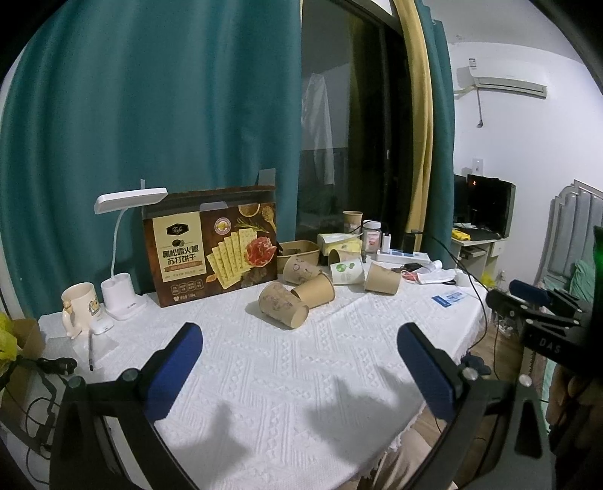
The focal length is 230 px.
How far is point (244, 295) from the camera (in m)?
0.56
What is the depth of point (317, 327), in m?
0.45
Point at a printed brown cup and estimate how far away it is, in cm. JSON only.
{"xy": [381, 279], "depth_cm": 53.5}
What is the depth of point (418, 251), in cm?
119.5
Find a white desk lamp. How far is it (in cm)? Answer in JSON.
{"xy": [122, 303], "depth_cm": 42.9}
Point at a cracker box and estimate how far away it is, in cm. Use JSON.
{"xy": [210, 242], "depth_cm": 50.8}
